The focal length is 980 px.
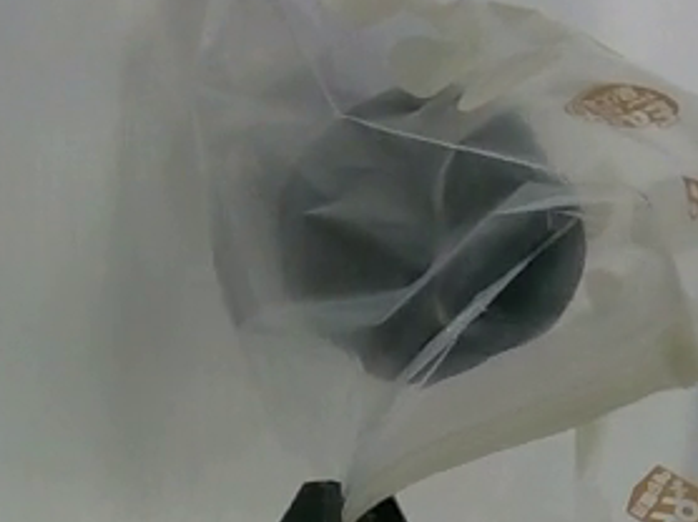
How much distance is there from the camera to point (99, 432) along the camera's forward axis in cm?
21.6

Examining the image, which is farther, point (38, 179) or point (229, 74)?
point (229, 74)

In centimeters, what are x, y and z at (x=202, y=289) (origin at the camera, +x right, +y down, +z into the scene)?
(-3.4, 0.7, 22.7)

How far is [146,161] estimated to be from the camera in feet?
0.718

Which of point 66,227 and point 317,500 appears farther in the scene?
point 66,227

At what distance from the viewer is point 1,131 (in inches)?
7.96

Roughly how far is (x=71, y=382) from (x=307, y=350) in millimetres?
57

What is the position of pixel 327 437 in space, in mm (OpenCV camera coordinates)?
(-5, 45, 245)

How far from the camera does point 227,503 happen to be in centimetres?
23.4

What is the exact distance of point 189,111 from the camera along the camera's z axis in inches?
8.80

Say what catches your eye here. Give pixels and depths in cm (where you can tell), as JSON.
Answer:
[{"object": "zip-top bag", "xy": [654, 282]}, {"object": "fake food", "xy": [413, 244], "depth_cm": 22.7}]

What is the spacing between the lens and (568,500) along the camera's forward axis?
301mm

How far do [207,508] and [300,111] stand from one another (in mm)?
97

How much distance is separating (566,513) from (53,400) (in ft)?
0.551

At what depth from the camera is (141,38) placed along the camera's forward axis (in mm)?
217

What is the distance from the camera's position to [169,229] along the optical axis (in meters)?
0.223

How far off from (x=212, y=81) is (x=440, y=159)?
55 millimetres

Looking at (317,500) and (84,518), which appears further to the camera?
(84,518)
